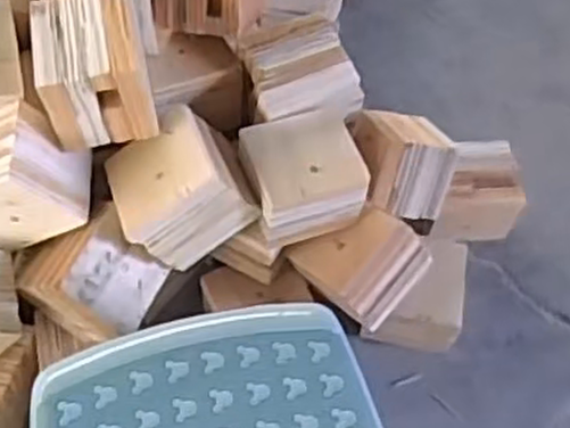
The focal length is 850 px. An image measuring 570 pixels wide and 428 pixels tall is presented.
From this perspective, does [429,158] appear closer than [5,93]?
No

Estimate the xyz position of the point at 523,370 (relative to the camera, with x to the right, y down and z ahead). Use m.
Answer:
(0.246, 0.160, 0.886)

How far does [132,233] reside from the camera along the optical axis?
0.720m

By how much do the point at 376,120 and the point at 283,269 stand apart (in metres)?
0.188

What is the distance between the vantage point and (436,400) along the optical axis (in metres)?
0.881

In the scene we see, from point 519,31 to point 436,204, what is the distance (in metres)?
0.383

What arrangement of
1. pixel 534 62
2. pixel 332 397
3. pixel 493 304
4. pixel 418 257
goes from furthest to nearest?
pixel 534 62
pixel 493 304
pixel 418 257
pixel 332 397

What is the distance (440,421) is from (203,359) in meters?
0.381

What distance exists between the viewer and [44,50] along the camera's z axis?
0.670 metres

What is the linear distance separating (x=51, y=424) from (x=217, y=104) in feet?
1.134

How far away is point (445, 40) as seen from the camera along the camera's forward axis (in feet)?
3.660

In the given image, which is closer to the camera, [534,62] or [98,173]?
[98,173]

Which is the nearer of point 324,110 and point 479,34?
point 324,110

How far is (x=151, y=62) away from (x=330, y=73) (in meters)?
0.166

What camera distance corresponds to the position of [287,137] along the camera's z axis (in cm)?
75.0

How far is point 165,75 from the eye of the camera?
78.4 cm

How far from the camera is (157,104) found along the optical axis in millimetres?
769

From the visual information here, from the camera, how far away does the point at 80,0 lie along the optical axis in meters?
0.698

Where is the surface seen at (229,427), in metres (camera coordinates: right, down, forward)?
(-0.035, 0.135, 0.554)

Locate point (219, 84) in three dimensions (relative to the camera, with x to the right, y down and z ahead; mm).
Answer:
(-62, -121, 794)

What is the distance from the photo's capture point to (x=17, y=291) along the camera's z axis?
0.758 m

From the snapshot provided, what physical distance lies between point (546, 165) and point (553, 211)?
0.058m

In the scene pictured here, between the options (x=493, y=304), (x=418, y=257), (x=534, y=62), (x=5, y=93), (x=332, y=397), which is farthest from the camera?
(x=534, y=62)
